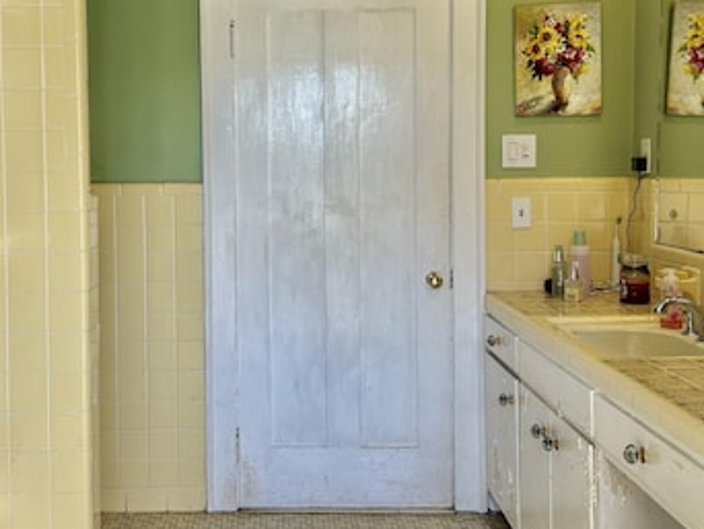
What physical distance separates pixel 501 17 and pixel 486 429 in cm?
152

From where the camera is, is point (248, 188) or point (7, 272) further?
point (248, 188)

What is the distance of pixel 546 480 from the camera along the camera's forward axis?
7.78ft

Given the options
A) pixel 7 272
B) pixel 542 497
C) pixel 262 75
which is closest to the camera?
pixel 7 272

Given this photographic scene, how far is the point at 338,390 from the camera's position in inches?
119

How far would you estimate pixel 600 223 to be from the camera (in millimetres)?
3071

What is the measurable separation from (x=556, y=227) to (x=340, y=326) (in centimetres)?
88

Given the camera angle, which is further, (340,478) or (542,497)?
(340,478)

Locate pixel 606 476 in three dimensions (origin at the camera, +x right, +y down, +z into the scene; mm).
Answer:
(588, 494, 2005)

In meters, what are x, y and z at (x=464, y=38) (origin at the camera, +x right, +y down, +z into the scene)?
(0.41, -0.83, 2.89)

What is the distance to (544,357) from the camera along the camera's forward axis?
2.37 meters

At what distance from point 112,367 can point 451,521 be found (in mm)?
1373

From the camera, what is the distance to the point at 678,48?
2.64 m

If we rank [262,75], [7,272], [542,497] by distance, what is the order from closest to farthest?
[7,272] < [542,497] < [262,75]

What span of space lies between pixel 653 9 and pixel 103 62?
198 centimetres

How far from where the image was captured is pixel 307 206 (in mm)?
2924

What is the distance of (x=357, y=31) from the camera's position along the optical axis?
9.38 feet

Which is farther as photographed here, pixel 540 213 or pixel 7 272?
pixel 540 213

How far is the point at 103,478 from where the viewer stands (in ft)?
9.77

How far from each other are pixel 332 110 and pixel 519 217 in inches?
31.7

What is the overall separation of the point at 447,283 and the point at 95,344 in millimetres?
1353

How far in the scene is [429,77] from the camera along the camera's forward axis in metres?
2.90

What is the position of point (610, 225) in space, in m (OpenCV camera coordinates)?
(0.95, -0.16, 3.08)
